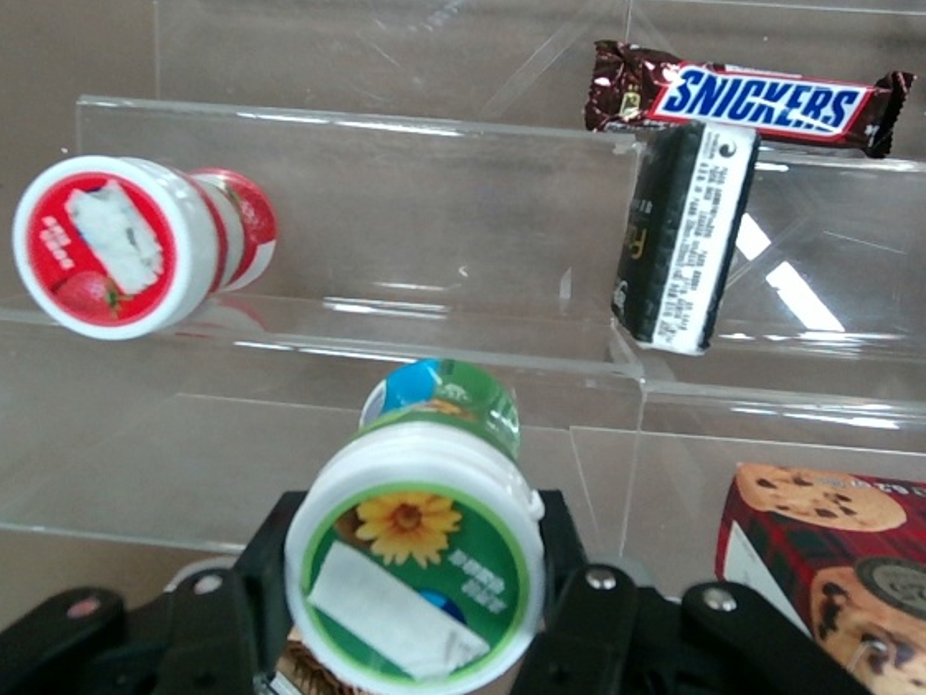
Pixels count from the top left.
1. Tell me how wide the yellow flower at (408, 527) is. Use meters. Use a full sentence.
Edge to edge, the yellow flower at (408, 527) spans 0.017 meters.
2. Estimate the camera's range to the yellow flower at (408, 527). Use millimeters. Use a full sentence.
The yellow flower at (408, 527) has a depth from the camera of 125 millimeters.
